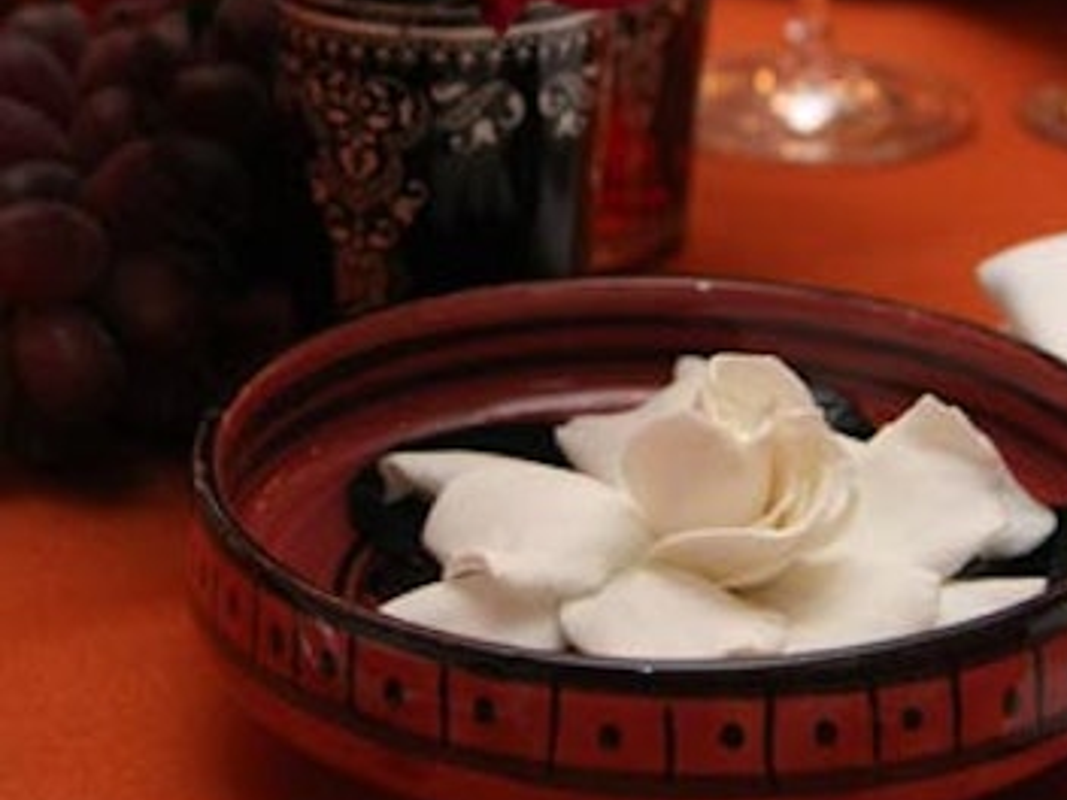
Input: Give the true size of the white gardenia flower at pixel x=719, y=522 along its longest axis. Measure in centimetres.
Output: 9.9 cm
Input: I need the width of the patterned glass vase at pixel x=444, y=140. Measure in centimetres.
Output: 6.5 cm
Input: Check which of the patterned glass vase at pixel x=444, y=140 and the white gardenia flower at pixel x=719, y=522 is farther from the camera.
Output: the patterned glass vase
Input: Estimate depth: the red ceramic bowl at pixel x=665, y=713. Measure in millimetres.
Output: 671 mm
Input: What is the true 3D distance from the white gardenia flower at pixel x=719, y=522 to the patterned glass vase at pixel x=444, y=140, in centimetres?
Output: 15.6 cm
